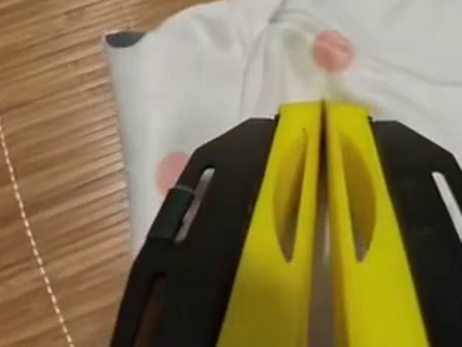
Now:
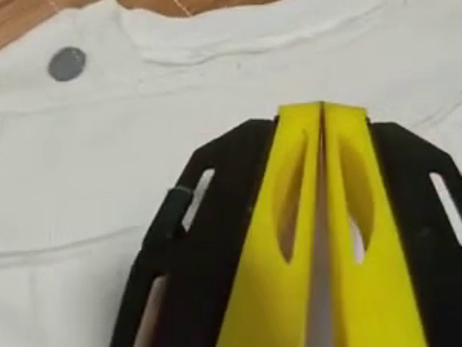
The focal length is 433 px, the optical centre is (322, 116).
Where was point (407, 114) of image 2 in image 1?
out of view
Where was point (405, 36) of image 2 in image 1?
out of view
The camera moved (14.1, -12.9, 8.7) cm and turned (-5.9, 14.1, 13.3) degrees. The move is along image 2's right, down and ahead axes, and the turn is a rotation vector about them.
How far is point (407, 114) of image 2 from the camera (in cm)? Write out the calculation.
Match in image 1: out of view, so can't triangulate
Depth by eye ≈ 28.2 cm
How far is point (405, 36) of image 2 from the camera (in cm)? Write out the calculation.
Match in image 1: out of view, so can't triangulate
Depth by eye ≈ 32.2 cm
